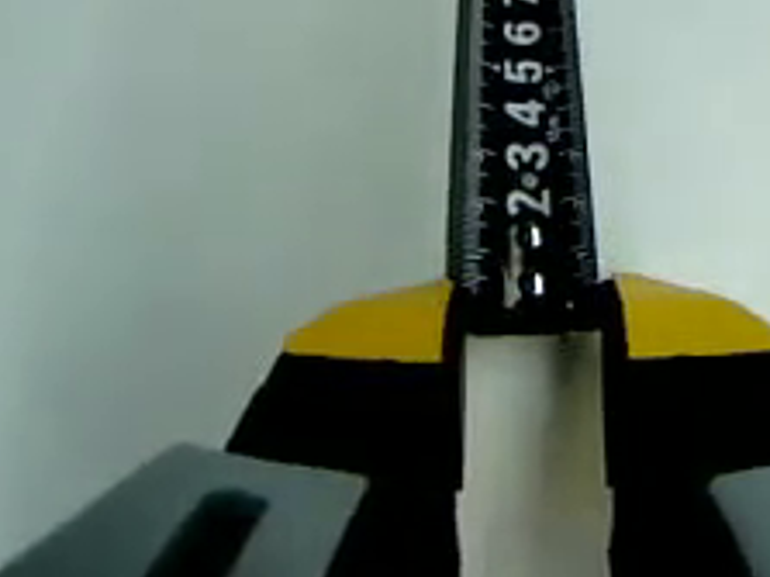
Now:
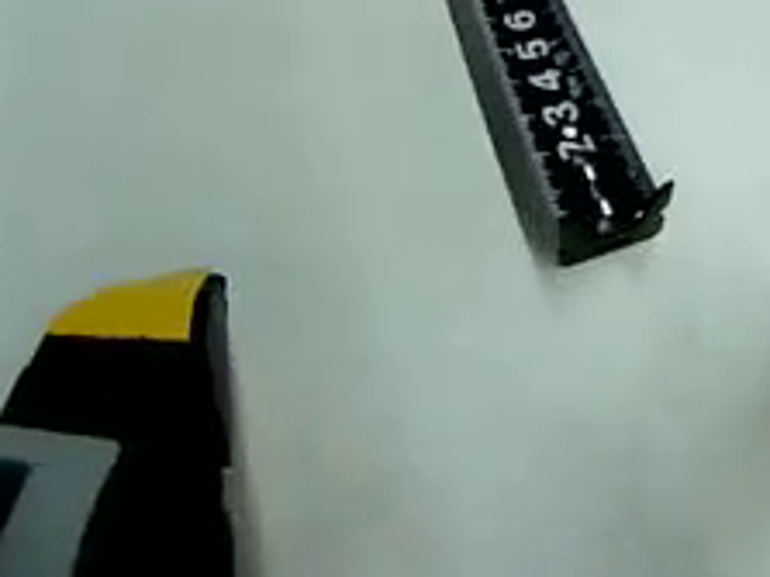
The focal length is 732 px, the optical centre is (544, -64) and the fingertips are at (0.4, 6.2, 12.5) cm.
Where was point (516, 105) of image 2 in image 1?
[478, 134]
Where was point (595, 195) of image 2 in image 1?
[531, 267]
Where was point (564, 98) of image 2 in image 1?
[538, 139]
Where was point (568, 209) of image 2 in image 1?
[490, 273]
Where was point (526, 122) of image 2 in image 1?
[482, 158]
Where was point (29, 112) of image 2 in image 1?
[24, 15]
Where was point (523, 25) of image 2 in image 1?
[523, 40]
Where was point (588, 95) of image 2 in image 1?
[565, 143]
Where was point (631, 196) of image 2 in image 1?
[566, 281]
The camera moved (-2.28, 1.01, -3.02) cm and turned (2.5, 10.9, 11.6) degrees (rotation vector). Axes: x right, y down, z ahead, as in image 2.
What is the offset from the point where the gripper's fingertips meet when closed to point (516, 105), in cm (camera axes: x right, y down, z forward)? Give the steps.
In image 1: (478, 134)
Lens distortion: small
Corrected for the turn = (478, 134) rotated by (-2.5, -10.9, -11.6) degrees = (380, 199)
Shift in x = 380 - 516 = -136 px
Pixels from centre = 380 - 544 = -164 px
Depth = (focal length * move right - pixels from centre * move ahead) / shift = (732 * (-2.28) - (-164) * (-3.02)) / (-136) = (-1668.96 - 495.28) / (-136) = -2164.24 / (-136) = 15.9 cm
Right of the camera = (x - centre x) * depth / focal length = (516 - 544) * 15.9 / 732 = -0.6 cm
Down from the camera = (y - centre y) * depth / focal length = (105 - (-64)) * 15.9 / 732 = 3.7 cm
Offset = (right, down, depth) - fingertips = (-0.6, 3.7, 15.9) - (0.4, 6.2, 12.5) = (-1.0, -2.5, 3.4) cm
Would the fingertips close on that exact spot? no
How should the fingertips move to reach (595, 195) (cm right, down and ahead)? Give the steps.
In image 1: (531, 267)
Lens distortion: noticeable, but triangulation still works here
Corrected for the turn = (531, 267) rotated by (-2.5, -10.9, -11.6) degrees = (462, 321)
Shift in x = 462 - 595 = -133 px
Pixels from centre = 462 - 544 = -82 px
Depth = (focal length * move right - pixels from centre * move ahead) / shift = (732 * (-2.28) - (-82) * (-3.02)) / (-133) = (-1668.96 - 247.64) / (-133) = -1916.6 / (-133) = 14.4 cm
Right of the camera ≈ 1.1 cm
Down from the camera ≈ 5.3 cm
Offset = (right, down, depth) - fingertips = (1.1, 5.3, 14.4) - (0.4, 6.2, 12.5) = (0.7, -0.9, 1.9) cm
Would the fingertips close on that exact spot? no
